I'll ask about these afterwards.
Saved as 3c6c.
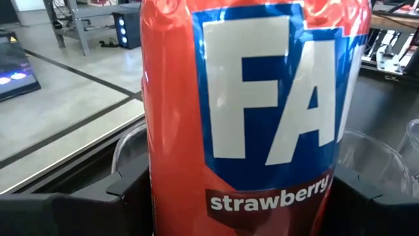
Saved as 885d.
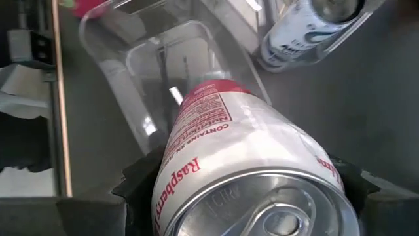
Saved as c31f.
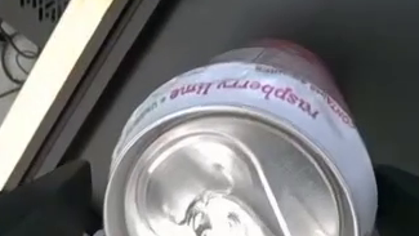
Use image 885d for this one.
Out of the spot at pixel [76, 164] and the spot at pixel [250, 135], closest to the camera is the spot at pixel [250, 135].
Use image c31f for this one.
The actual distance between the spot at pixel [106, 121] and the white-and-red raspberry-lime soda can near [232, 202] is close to fourteen centimetres.
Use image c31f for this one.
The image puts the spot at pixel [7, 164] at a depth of twenty-two centimetres.
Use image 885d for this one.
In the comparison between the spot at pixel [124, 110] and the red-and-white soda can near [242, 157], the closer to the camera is the red-and-white soda can near [242, 157].
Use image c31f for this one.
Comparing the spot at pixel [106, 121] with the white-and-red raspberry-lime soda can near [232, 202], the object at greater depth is the spot at pixel [106, 121].
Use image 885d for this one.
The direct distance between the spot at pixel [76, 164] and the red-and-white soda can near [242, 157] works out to thirty-six centimetres.
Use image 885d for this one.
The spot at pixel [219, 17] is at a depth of thirty-five centimetres.
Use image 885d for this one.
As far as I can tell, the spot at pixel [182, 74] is thirty-five centimetres from the camera.
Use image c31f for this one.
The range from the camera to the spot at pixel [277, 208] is eight centimetres.
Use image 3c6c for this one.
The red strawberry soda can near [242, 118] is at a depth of five centimetres.
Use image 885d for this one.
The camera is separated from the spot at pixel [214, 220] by seven centimetres.
